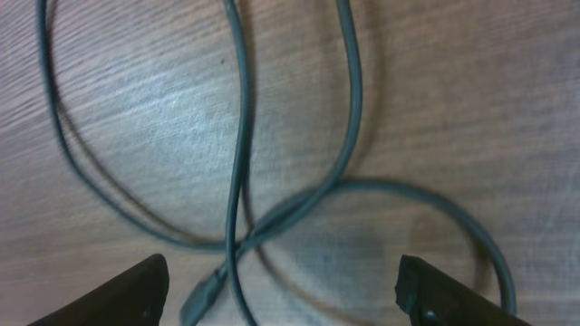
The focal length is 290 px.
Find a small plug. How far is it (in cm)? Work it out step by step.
Location: (200, 302)
Edge pixels: (193, 289), (213, 304)
Size in the image = sqrt((213 - 193)**2 + (304 - 289)**2) = 25 px
True size ~ 1.2 cm
Depth = focal length * true size / size in the image = 290 * 1.2 / 25 = 13.9 cm
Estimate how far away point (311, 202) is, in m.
0.118
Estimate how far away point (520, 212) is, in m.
0.095
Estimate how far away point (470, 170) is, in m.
0.097
